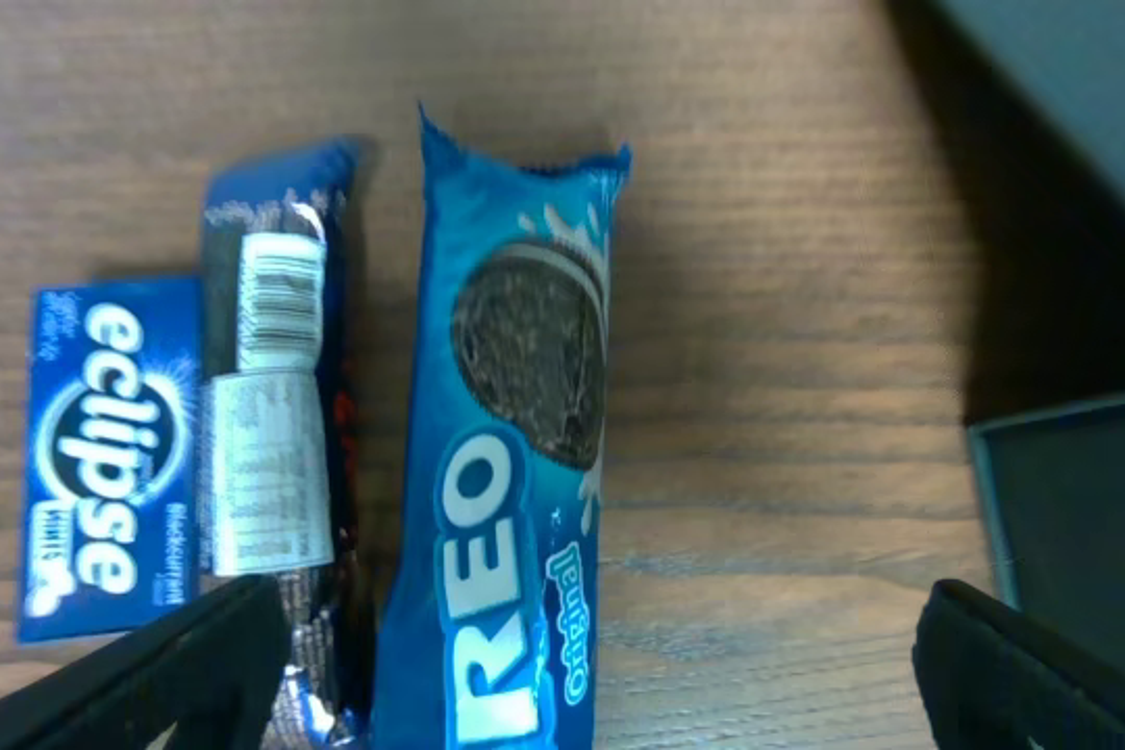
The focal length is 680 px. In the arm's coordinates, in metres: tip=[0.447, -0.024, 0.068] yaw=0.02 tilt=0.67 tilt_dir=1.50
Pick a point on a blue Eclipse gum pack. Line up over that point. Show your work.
Blue Eclipse gum pack: at (113, 357)
Where the gripper would land: (578, 590)
Gap right in the picture ≈ -0.101 m
Gap up in the picture ≈ 0.047 m
Picture right, in the arm's axes = (cos(yaw), sin(yaw)) = (cos(0.02), sin(0.02)) = (1.000, 0.020)
Picture up, in the arm's axes = (-sin(yaw), cos(yaw)) = (-0.020, 1.000)
Move = gap right * picture right + gap up * picture up = -0.101 * (1.000, 0.020) + 0.047 * (-0.020, 1.000) = (-0.102, 0.045) m
New position = tip + move = (0.447, -0.024) + (-0.102, 0.045) = (0.345, 0.021) m
Length of the move = sqrt((-0.102)^2 + 0.045^2) = 0.111 m
Lined up already (within 0.02 m)? 0.111 >= 0.02, so no
